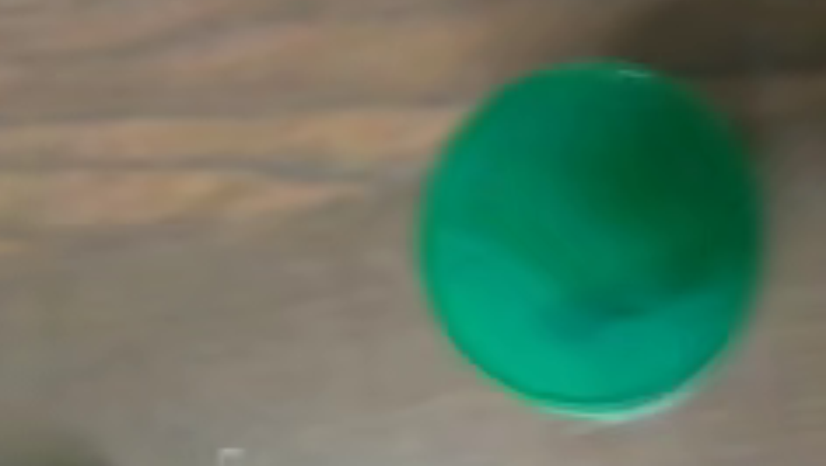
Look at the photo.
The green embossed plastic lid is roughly 0.063 metres across.
